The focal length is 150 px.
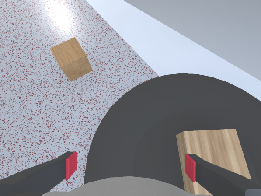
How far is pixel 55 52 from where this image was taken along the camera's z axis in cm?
19.5

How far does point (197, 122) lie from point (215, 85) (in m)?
0.06

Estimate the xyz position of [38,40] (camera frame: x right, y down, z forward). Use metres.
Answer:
(-0.152, -0.094, 0.248)

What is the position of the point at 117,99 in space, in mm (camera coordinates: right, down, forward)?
(-18, 2, 209)

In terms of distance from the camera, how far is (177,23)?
4.043 ft

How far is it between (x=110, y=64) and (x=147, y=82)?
2.73 inches

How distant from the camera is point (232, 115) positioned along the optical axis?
19.1cm

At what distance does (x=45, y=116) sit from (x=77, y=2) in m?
0.22

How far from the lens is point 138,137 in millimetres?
184

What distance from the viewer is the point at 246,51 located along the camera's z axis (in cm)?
112.6

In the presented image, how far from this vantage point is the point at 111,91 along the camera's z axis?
8.39 inches

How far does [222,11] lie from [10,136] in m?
1.64

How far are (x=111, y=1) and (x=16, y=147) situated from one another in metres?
0.28

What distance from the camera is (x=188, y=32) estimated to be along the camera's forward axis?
119.9 centimetres

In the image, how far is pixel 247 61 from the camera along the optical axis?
1.09 metres

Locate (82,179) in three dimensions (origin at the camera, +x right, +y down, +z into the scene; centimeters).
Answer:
(-5.5, 9.3, 17.1)

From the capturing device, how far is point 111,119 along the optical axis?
0.18 metres
